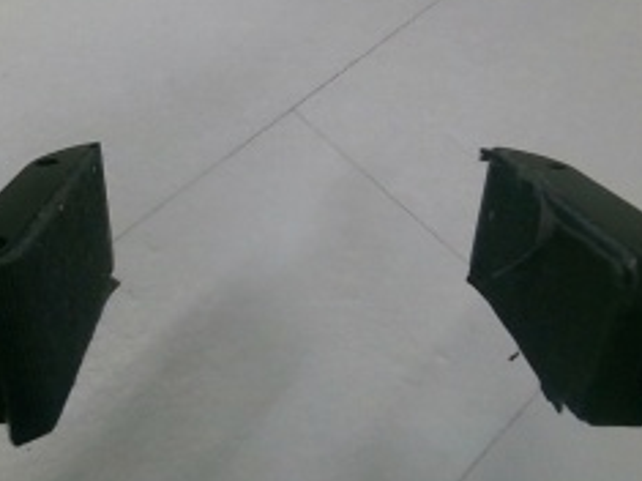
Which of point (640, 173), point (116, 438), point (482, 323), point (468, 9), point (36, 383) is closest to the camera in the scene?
point (36, 383)

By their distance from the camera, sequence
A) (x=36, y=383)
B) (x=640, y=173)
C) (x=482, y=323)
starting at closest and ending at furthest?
(x=36, y=383), (x=482, y=323), (x=640, y=173)

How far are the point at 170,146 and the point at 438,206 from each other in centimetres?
7.2

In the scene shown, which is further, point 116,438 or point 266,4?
point 266,4

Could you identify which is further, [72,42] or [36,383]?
[72,42]

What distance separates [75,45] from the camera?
16.7 centimetres

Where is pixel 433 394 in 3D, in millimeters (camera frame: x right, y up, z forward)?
(24, -34, 135)

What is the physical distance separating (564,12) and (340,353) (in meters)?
0.13

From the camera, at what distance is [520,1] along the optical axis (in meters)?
0.19

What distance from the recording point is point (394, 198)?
0.511ft

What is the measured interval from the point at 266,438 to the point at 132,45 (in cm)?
11.7

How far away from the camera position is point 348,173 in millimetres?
158

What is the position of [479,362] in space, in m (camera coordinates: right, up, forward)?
(0.035, -0.028, 0.139)

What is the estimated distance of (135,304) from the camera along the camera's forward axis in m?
0.14

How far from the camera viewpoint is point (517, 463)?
5.14 inches

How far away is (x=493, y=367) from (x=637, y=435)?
3.2 centimetres

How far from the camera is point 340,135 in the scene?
0.16m

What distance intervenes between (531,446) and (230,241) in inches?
3.20

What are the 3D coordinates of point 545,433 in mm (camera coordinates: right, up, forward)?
(48, -42, 134)

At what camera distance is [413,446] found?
13.0 cm

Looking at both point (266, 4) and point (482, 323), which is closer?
point (482, 323)

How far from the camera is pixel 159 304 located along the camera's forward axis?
0.14m

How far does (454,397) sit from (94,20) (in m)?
0.14
